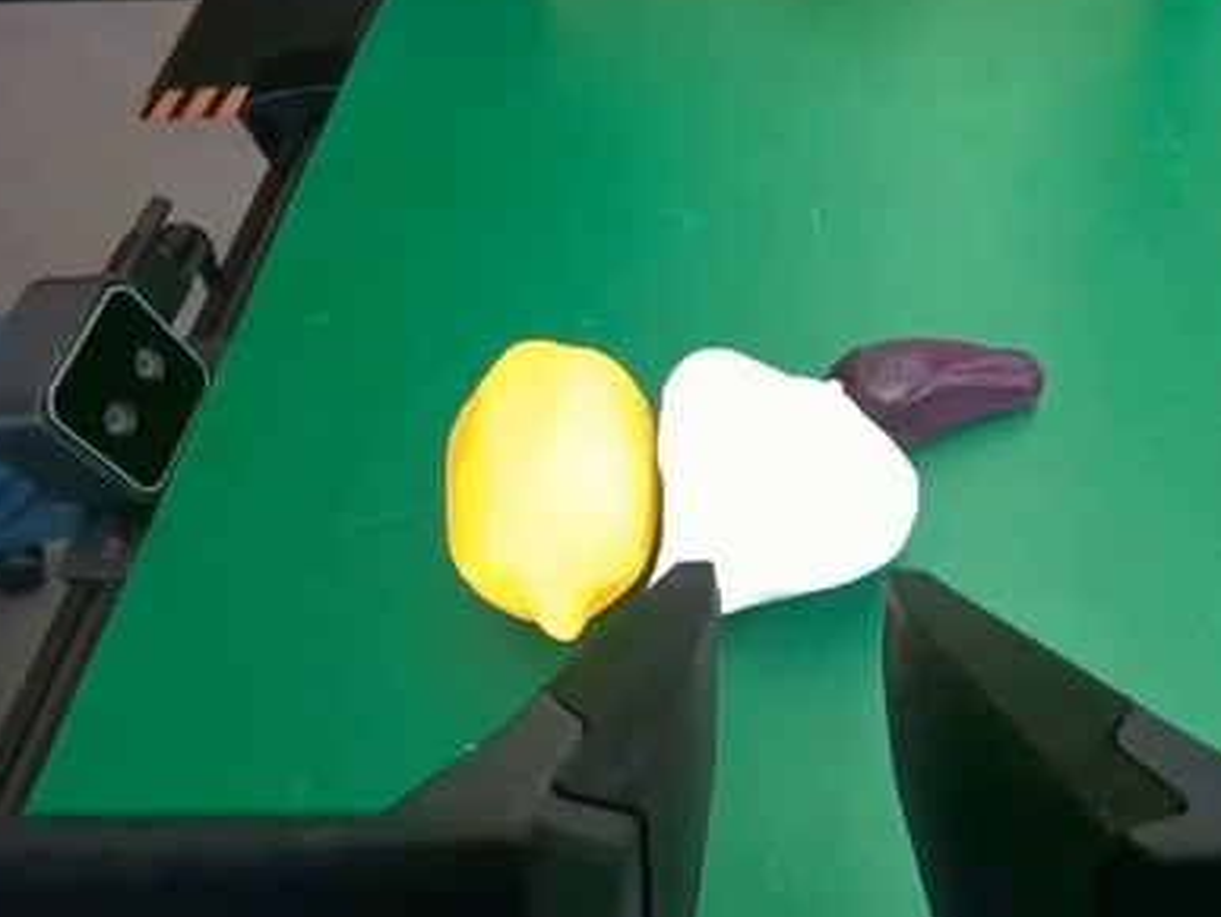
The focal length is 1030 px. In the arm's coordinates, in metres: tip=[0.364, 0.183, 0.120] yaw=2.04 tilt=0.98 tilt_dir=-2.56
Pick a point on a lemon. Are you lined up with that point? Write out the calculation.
Lemon: at (551, 482)
Spot straight below the gripper: (863, 856)
Offset right in the picture ≈ -0.056 m
Offset up in the picture ≈ 0.064 m
Picture right, in the arm's axes = (cos(yaw), sin(yaw)) = (cos(2.04), sin(2.04)) = (-0.452, 0.892)
Picture up, in the arm's axes = (-sin(yaw), cos(yaw)) = (-0.892, -0.452)
Move = offset right * picture right + offset up * picture up = -0.056 * (-0.452, 0.892) + 0.064 * (-0.892, -0.452) = (-0.032, -0.079) m
New position = tip + move = (0.364, 0.183) + (-0.032, -0.079) = (0.332, 0.104) m
Length of the move = sqrt((-0.032)^2 + (-0.079)^2) = 0.085 m
Lined up (within 0.02 m)? 0.085 >= 0.02, so no
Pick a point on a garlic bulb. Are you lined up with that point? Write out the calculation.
Garlic bulb: at (782, 475)
Spot straight below the gripper: (863, 856)
Offset right in the picture ≈ -0.009 m
Offset up in the picture ≈ 0.065 m
Picture right, in the arm's axes = (cos(yaw), sin(yaw)) = (cos(2.04), sin(2.04)) = (-0.452, 0.892)
Picture up, in the arm's axes = (-sin(yaw), cos(yaw)) = (-0.892, -0.452)
Move = offset right * picture right + offset up * picture up = -0.009 * (-0.452, 0.892) + 0.065 * (-0.892, -0.452) = (-0.054, -0.037) m
New position = tip + move = (0.364, 0.183) + (-0.054, -0.037) = (0.310, 0.146) m
Length of the move = sqrt((-0.054)^2 + (-0.037)^2) = 0.065 m
Lined up (within 0.02 m)? 0.065 >= 0.02, so no
